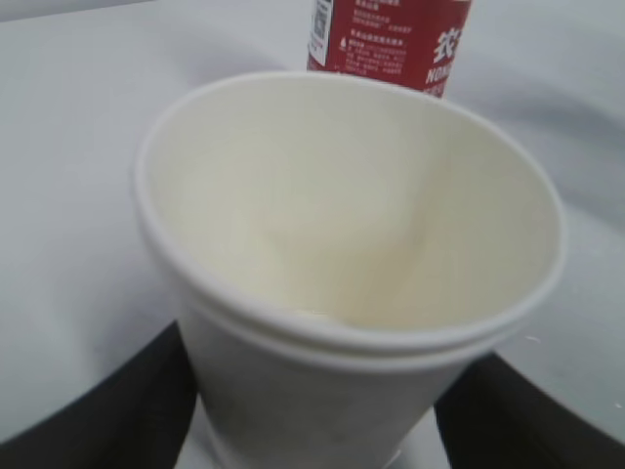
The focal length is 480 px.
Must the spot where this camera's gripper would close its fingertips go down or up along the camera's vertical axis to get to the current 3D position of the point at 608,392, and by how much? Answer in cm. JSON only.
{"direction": "down", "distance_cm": 2.2}

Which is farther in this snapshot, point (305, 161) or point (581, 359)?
point (581, 359)

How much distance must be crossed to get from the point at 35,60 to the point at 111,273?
0.18 metres

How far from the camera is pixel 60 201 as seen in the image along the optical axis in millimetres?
189

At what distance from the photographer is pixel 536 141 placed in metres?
0.28

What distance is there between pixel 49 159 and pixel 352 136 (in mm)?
159

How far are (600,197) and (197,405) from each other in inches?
8.28

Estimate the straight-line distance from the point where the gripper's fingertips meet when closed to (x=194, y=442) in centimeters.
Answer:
4.2

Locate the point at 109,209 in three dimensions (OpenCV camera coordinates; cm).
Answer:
(-7.9, -0.4, 18.9)

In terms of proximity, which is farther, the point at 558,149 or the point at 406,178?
the point at 558,149

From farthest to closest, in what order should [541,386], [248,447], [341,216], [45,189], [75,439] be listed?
[45,189] > [541,386] > [341,216] > [248,447] > [75,439]

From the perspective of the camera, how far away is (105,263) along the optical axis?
0.549 feet

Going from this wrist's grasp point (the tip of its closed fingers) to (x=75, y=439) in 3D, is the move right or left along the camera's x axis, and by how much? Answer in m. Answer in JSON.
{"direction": "left", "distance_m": 0.037}

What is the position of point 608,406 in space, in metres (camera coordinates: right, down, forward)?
(0.090, 0.057, 0.147)

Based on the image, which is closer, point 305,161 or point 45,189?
point 305,161

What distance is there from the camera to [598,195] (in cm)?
23.8

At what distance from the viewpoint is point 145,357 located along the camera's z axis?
97mm

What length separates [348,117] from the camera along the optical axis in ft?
0.34

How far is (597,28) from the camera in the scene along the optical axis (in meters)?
0.47

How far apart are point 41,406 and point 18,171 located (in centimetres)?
11.3

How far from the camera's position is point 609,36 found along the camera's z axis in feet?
1.48

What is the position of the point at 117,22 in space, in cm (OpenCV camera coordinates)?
(-13.6, -13.6, 33.7)

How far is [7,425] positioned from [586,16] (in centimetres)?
57.9

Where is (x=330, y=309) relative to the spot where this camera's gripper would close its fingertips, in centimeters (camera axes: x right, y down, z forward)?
(0.3, -0.5, 2.1)

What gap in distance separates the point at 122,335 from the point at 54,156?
0.10 meters

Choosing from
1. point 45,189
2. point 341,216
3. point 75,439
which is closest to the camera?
point 75,439

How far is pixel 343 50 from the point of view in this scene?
0.19 m
